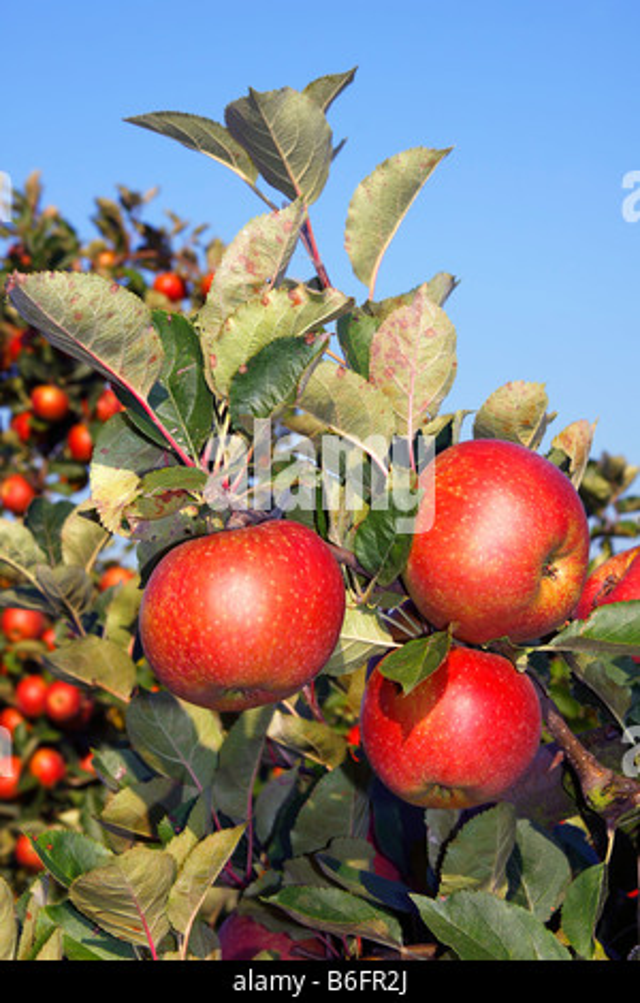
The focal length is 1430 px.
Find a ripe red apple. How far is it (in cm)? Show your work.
Location: (242, 615)
Endpoints: (148, 660), (338, 566)
Span in the image = sqrt((338 - 148)^2 + (660 - 566)^2) = 212 px
Physical span: about 7.8 cm
Distance from the camera = focal length * physical span / span in the image = 1430 * 7.8 / 212 = 52.6 cm
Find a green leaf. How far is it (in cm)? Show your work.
Location: (489, 929)
Endpoints: (417, 905), (568, 952)
Span in the image = sqrt((568 - 417)^2 + (952 - 905)^2) = 158 px
Physical span: about 5.9 cm
Distance from the camera = focal length * physical span / span in the image = 1430 * 5.9 / 158 = 53.4 cm
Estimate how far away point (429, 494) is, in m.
0.549
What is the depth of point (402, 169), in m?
0.573
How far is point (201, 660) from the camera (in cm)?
52.4
